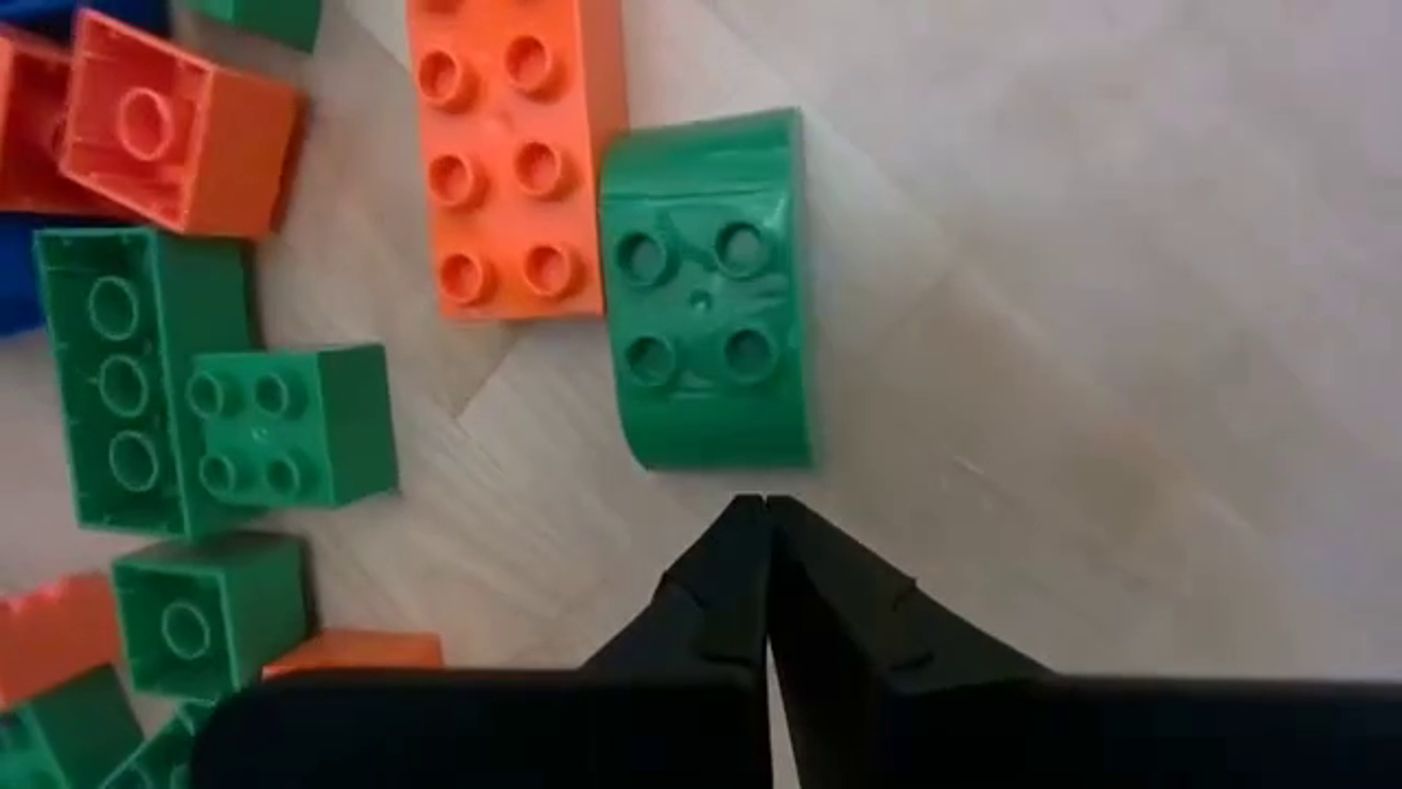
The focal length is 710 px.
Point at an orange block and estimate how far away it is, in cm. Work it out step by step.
Pixel: (518, 62)
Edge pixels: (425, 162), (602, 152)
Span in pixels = sqrt((602 - 425)^2 + (162 - 152)^2) = 177 px
Physical span: about 3.0 cm
Depth = focal length * physical span / span in pixels = 710 * 3.0 / 177 = 12.0 cm
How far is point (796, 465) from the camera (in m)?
0.13
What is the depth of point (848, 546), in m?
0.09
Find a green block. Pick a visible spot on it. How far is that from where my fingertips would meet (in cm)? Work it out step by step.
Where the fingertips would meet: pixel (774, 519), depth: about 10.9 cm
Green block: pixel (704, 178), depth: about 11.8 cm
Forward = object depth - fingertip depth = 11.8 - 10.9 = 0.9 cm
Right of the fingertips: about -1.1 cm
Down from the fingertips: about -5.5 cm
Total distance = sqrt(forward^2 + right^2 + down^2) = sqrt(0.9^2 + (-1.1)^2 + (-5.5)^2) = 5.7 cm
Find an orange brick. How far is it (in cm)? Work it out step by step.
Pixel: (342, 647)
Edge pixels: (288, 654), (439, 645)
Span in pixels = sqrt((439 - 288)^2 + (654 - 645)^2) = 151 px
Physical span: about 3.4 cm
Depth = focal length * physical span / span in pixels = 710 * 3.4 / 151 = 16.0 cm
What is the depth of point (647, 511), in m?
0.14
